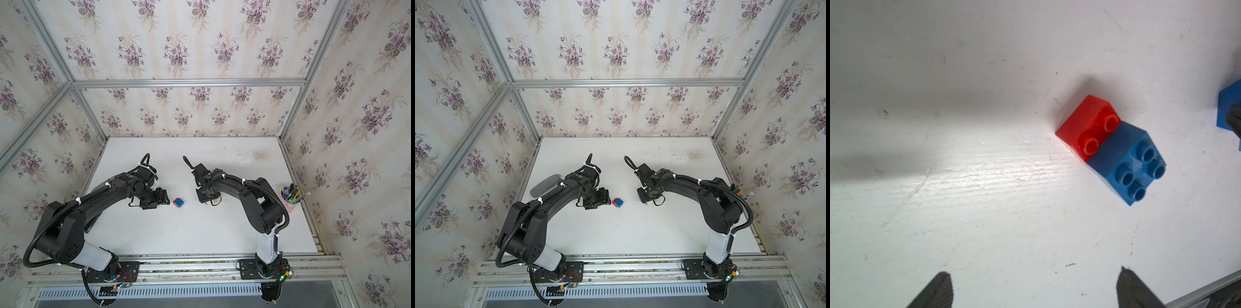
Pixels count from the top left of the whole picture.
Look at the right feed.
Relative to my gripper, is the joined red brick at [1086, 126] on the left or the right? Answer: right
Per the end effector's camera, does it need to go up or down to point at the joined red brick at [1086, 126]? Answer: up
Give the along-axis distance from the fingertip plane to the joined red brick at [1086, 126]. [millimeters] Just the number. Answer: 57
